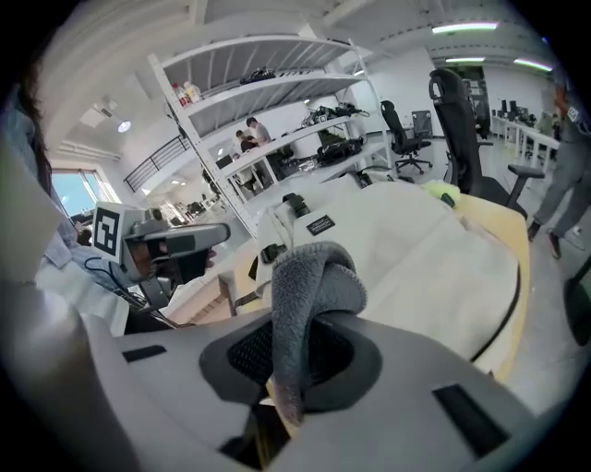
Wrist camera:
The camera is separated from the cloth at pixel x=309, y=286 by 7.2 cm.
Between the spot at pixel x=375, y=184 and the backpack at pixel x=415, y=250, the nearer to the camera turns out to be the backpack at pixel x=415, y=250.
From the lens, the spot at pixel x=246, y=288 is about 35.8 cm away.
